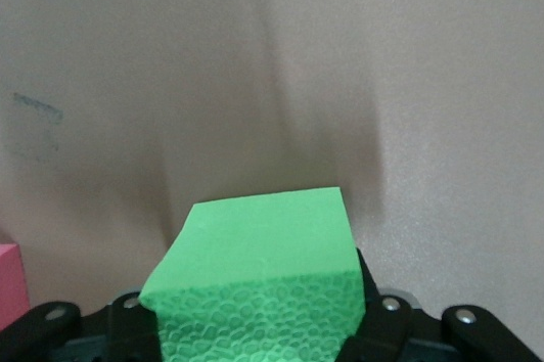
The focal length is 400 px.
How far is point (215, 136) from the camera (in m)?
0.158
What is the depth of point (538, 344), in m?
0.176
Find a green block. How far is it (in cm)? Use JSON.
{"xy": [256, 288], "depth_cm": 10.2}
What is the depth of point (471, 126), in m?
0.158
